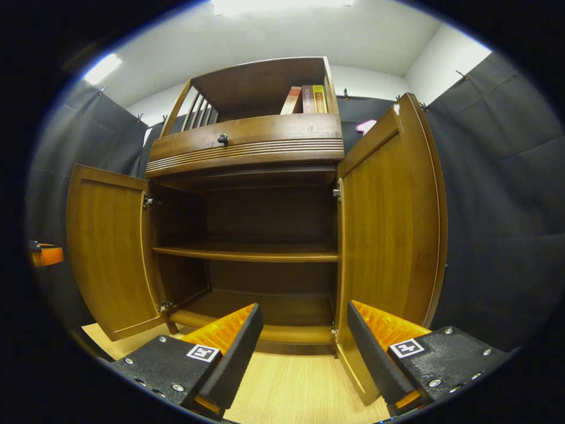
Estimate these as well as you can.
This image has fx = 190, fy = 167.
### Say the depth of the cabinet near (x=248, y=153). Give it in m. Format: JSON
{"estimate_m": 0.434}

### Estimate the distance from the camera to the spot at pixel (x=311, y=285). Give it in m. Format: JSON
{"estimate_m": 0.748}

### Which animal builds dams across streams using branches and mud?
The beaver

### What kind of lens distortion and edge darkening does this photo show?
It has a curved fisheye look with black corners around a rounded view.

### checking depth order, the dark knob near (x=222, y=139) or the spot at pixel (x=188, y=202) nearer the camera? Format: JSON
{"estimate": "dark knob near (x=222, y=139)"}

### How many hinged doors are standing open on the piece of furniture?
Two hinged doors are standing open.

### what is distance of the spot at pixel (x=287, y=181) to the camera
Give it in m. Format: JSON
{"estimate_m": 0.592}

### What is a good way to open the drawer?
Grip its knob and pull straight out.

